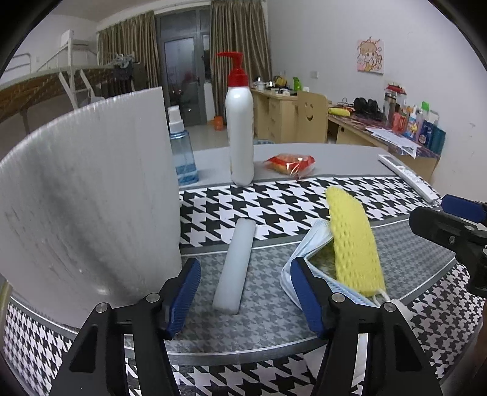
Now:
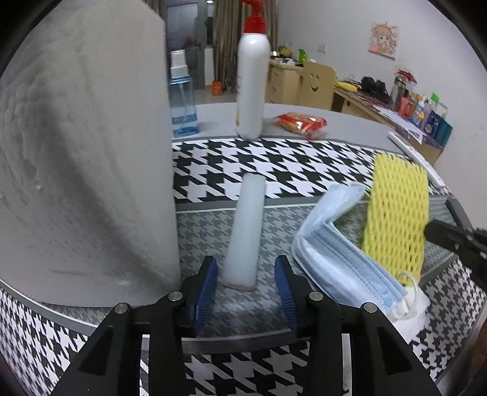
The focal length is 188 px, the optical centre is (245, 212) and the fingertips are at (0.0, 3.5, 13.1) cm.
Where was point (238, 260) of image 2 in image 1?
[227, 290]
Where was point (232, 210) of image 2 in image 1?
[226, 252]
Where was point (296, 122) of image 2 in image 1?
[285, 164]
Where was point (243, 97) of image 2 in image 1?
[233, 148]
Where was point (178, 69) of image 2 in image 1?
[176, 124]
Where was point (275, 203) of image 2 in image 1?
[263, 244]
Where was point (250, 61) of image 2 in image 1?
[235, 113]
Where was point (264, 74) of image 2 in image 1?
[250, 123]
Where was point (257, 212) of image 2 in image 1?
[245, 251]
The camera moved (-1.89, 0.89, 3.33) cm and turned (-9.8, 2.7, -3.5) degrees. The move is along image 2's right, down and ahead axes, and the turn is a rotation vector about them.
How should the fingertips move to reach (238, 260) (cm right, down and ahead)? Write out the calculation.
In image 1: (227, 290)
Lens distortion: small
With the camera's turn undone = (227, 290) rotated by (9.8, -2.7, 3.5) degrees = (216, 253)
Disparity in x = 216 - 238 = -22 px
Pixels from centre = 216 - 245 = -29 px
Depth = (focal length * move right - pixels from centre * move ahead) / disparity = (188 * (-1.89) - (-29) * 3.33) / (-22) = (-355.32 - (-96.57)) / (-22) = -258.75 / (-22) = 11.8 cm
Right of the camera = (x - centre x) * depth / focal length = (238 - 245) * 11.8 / 188 = -0.4 cm
Down from the camera = (y - centre y) * depth / focal length = (260 - 212) * 11.8 / 188 = 3.0 cm
Offset = (right, down, depth) - fingertips = (-0.4, 3.0, 11.8) - (0.0, 3.5, 13.1) = (-0.4, -0.5, -1.3) cm
Would closing now pinch that exact spot? yes
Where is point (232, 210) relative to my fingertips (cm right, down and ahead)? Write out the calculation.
In image 1: (226, 252)
Lens distortion: small
With the camera's turn undone = (226, 252) rotated by (9.8, -2.7, 3.5) degrees = (216, 218)
Disparity in x = 216 - 232 = -16 px
Pixels from centre = 216 - 245 = -29 px
Depth = (focal length * move right - pixels from centre * move ahead) / disparity = (188 * (-1.89) - (-29) * 3.33) / (-16) = (-355.32 - (-96.57)) / (-16) = -258.75 / (-16) = 16.2 cm
Right of the camera = (x - centre x) * depth / focal length = (232 - 245) * 16.2 / 188 = -1.1 cm
Down from the camera = (y - centre y) * depth / focal length = (210 - 212) * 16.2 / 188 = -0.2 cm
Offset = (right, down, depth) - fingertips = (-1.1, -0.2, 16.2) - (0.0, 3.5, 13.1) = (-1.1, -3.7, 3.1) cm
Would closing now pinch that exact spot? no
